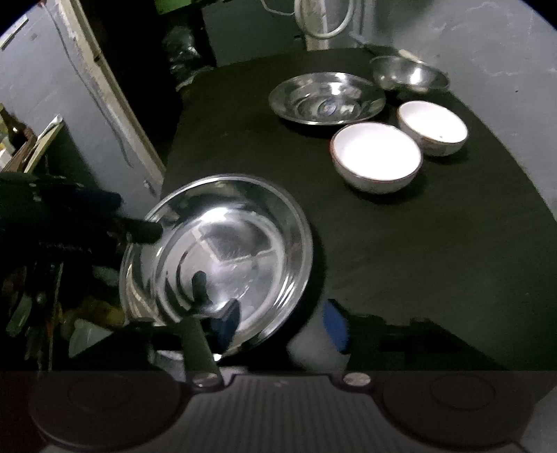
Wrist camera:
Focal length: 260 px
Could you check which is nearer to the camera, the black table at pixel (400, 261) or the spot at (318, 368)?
The spot at (318, 368) is nearer.
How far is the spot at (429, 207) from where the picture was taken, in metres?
I'd estimate 0.223 metres.
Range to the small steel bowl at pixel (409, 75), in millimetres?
About 316 millimetres.
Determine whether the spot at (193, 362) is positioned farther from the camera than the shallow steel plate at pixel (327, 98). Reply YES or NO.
NO.
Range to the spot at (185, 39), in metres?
It's 1.254 metres away.
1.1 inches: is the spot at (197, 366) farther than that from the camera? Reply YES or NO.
YES.
